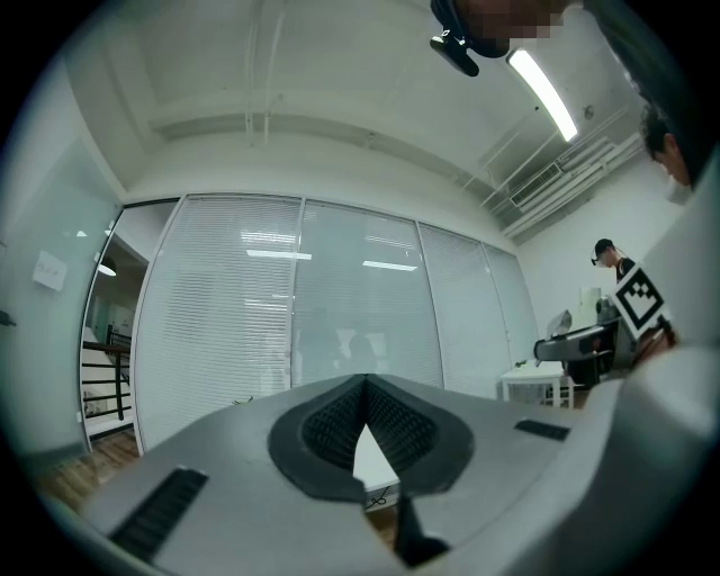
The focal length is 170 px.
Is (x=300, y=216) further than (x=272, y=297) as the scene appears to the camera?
Yes

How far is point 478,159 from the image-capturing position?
5.846 feet

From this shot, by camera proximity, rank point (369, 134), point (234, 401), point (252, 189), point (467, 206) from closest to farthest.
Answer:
1. point (234, 401)
2. point (252, 189)
3. point (369, 134)
4. point (467, 206)

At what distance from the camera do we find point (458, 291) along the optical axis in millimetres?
1536

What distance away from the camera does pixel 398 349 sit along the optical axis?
113.1 centimetres

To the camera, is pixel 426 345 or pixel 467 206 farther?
pixel 467 206

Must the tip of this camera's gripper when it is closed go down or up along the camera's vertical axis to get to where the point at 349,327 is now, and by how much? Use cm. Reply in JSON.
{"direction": "down", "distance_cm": 20.5}

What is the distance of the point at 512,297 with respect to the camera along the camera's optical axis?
192.3 cm

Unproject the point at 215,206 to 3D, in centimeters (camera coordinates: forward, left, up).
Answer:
(103.6, 119.8, 66.1)

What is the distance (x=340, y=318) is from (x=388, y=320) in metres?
0.346

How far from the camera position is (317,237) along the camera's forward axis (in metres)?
1.224

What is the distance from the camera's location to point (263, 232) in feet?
3.628

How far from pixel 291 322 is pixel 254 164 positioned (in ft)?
5.178

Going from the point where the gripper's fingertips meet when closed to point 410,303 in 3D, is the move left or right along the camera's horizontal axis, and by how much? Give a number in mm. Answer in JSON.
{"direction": "right", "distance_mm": 355}

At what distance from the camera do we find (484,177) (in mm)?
2041

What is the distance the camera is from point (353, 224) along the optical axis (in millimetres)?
1380

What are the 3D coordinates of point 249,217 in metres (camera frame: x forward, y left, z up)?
(1.105, 0.877, 0.540)

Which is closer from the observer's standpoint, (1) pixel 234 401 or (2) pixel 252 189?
(1) pixel 234 401

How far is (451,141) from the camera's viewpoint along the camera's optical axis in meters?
1.599

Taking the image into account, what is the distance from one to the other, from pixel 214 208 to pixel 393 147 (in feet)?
7.187

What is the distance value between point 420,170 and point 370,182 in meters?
1.073

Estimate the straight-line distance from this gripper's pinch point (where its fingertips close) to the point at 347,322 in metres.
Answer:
0.990

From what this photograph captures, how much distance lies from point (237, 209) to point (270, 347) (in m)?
1.088

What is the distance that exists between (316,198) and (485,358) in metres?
2.179

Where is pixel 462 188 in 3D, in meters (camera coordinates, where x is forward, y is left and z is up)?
(2.292, -1.612, 1.618)

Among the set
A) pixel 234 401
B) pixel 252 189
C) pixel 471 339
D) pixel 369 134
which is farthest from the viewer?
pixel 369 134

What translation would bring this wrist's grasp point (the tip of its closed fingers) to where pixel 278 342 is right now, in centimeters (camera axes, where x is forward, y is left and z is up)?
(79.1, 50.2, -26.5)
